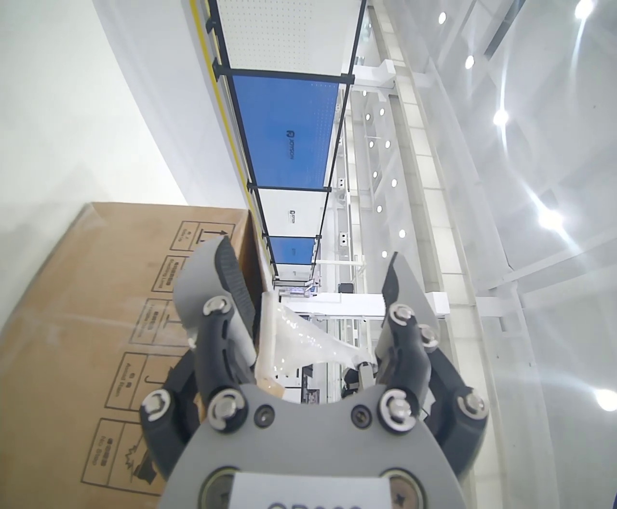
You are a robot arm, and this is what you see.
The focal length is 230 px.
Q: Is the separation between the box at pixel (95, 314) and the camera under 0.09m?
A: no
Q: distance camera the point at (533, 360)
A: 4.47m
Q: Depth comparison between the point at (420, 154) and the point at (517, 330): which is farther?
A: the point at (420, 154)
